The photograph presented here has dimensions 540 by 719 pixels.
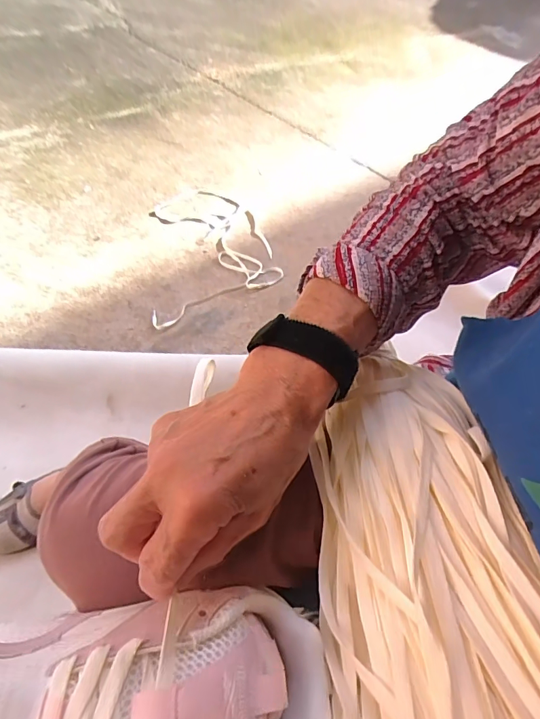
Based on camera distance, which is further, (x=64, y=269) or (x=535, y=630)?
(x=64, y=269)

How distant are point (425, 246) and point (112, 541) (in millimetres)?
244

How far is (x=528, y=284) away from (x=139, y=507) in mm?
260

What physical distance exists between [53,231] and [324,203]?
785 millimetres

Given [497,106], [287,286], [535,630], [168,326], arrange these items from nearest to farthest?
[535,630] < [497,106] < [168,326] < [287,286]

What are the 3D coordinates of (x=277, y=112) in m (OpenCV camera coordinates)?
(0.033, -1.122, 1.932)

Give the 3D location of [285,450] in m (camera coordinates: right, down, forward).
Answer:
(0.008, 0.047, 0.218)

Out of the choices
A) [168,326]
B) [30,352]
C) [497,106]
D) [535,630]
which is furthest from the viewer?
[168,326]

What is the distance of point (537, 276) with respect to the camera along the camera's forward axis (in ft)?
0.847

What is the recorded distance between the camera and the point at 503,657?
0.711 ft

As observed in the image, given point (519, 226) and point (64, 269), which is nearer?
point (519, 226)

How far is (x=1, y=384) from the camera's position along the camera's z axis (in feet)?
2.472

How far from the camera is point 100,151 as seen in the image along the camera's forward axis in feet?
5.100

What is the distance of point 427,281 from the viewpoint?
281 mm

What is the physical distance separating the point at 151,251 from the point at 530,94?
103.4 cm

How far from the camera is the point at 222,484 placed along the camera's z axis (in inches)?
7.58

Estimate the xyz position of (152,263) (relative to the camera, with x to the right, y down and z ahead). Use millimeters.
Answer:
(-298, -244, 1087)

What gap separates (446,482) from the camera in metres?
0.262

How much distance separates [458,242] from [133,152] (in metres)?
1.564

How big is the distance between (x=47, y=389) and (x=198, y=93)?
189.7 centimetres

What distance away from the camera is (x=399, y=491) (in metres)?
0.260

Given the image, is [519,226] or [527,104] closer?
[527,104]

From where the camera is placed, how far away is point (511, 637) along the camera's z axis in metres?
0.221
